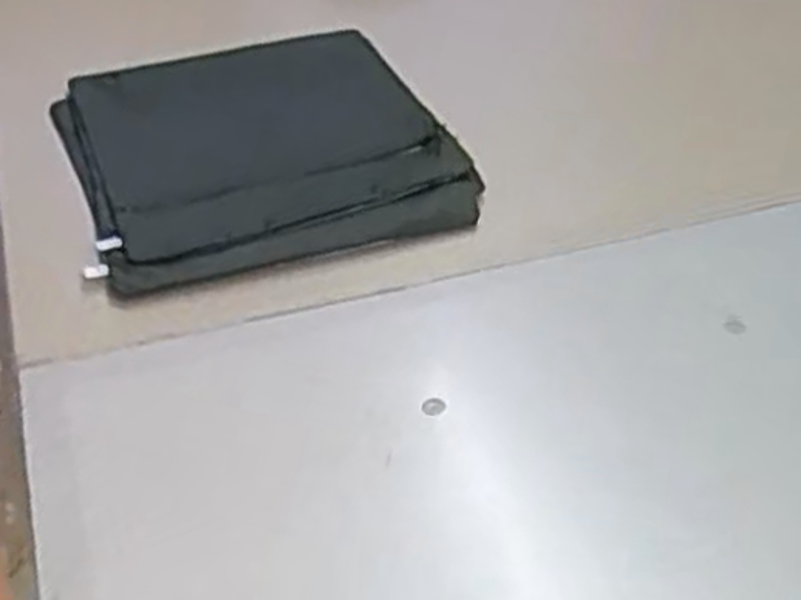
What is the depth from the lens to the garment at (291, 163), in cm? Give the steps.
Edge pixels: (95, 231), (469, 155)
Real span parallel to the image plane ≈ 31.6 cm
Span in pixels = sqrt((469 - 95)^2 + (231 - 155)^2) = 382 px
Focal length ≈ 1070 px
Depth = focal length * real span / span in pixels = 1070 * 31.6 / 382 = 88.5 cm
